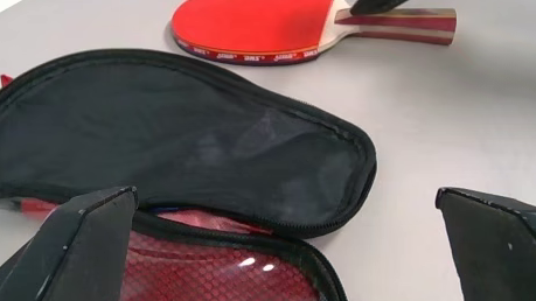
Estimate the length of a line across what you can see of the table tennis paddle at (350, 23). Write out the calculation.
Physical span ≈ 24.5 cm
Edge pixels: (172, 23), (456, 23)
Span in pixels = 456 - 172 = 284 px
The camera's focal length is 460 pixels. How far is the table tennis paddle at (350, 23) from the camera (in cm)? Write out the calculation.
Distance = focal length × physical span / span in pixels = 460 × 24.5 / 284 = 39.7 cm
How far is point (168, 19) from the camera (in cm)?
43.6
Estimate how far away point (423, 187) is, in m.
0.269
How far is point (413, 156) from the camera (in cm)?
28.8
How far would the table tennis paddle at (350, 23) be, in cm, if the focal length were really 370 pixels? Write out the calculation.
Distance = focal length × physical span / span in pixels = 370 × 24.5 / 284 = 31.9 cm
